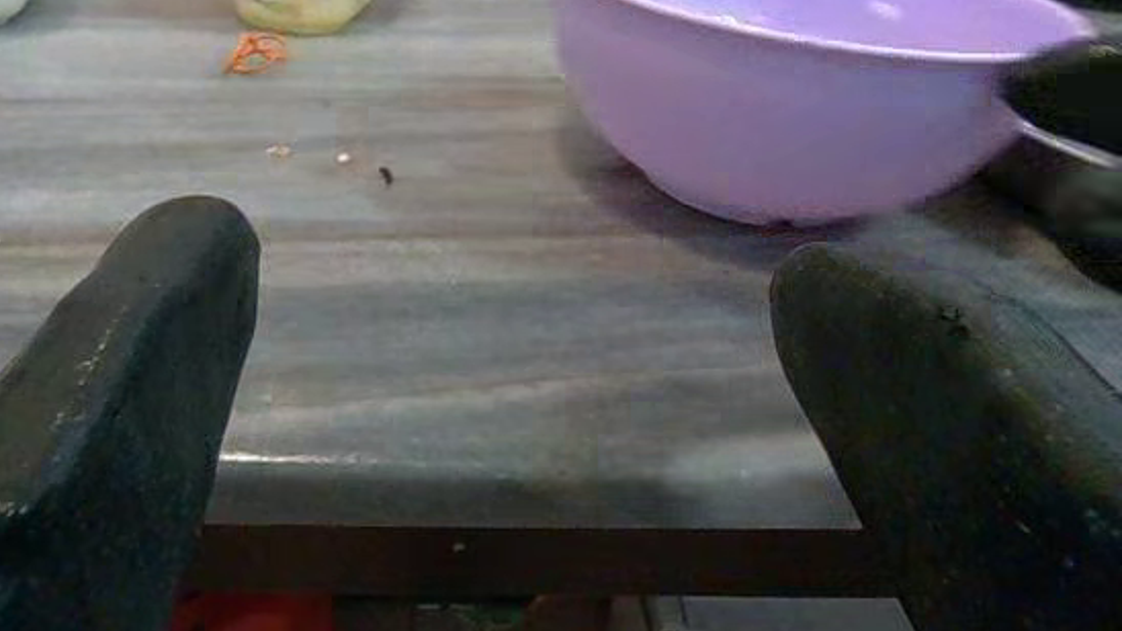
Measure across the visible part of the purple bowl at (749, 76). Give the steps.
Real size ~ 11.0 cm
Edges: (558, 51), (1010, 112)
Size in the image = sqrt((1010 - 558)**2 + (112 - 51)**2) = 456 px
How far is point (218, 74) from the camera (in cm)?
30.1
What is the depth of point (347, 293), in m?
0.189
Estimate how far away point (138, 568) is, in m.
0.066
